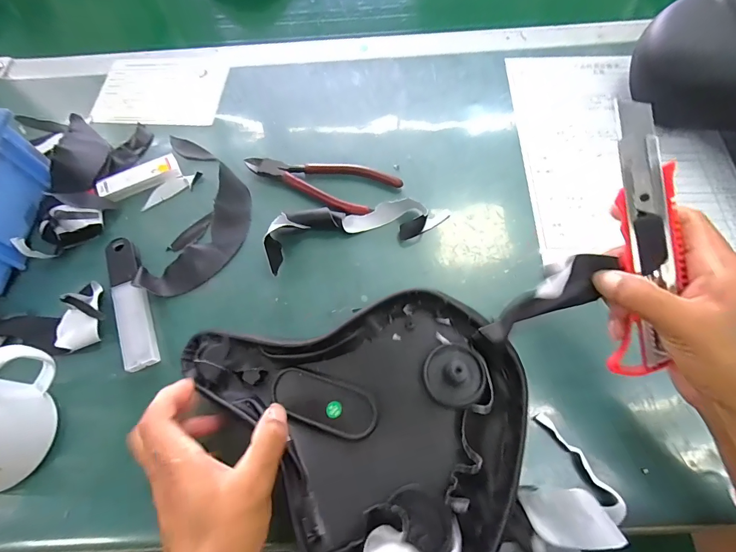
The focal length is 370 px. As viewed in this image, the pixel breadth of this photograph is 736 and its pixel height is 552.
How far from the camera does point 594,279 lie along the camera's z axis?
243mm

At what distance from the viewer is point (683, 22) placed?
36.9 centimetres

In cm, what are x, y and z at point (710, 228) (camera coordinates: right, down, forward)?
(20.1, -2.8, 21.7)

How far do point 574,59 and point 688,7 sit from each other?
106 mm

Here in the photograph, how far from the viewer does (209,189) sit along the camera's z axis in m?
0.387

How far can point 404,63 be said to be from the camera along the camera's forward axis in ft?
1.484

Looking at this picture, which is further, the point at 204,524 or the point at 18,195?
the point at 18,195

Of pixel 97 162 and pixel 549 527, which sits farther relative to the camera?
pixel 97 162

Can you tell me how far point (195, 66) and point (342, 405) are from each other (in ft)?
1.510

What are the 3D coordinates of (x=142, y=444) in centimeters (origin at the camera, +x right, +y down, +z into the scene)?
(-14.0, 10.4, 22.8)

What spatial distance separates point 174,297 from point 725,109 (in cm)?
54.8

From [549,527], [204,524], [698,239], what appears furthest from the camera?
[549,527]

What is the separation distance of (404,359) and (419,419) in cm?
4.0

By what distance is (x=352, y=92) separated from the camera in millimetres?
435

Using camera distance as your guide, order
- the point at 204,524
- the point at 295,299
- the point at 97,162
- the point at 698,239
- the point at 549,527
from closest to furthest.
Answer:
the point at 204,524, the point at 698,239, the point at 549,527, the point at 295,299, the point at 97,162

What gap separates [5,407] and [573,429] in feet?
1.431

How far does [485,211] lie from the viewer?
1.188 feet

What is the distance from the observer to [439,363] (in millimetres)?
252

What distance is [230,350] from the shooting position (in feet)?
0.910

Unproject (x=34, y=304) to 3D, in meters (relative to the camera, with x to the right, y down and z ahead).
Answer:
(-0.304, 0.026, 0.335)

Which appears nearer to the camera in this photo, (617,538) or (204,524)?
(204,524)

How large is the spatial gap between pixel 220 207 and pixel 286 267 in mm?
98

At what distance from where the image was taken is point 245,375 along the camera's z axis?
0.271 metres
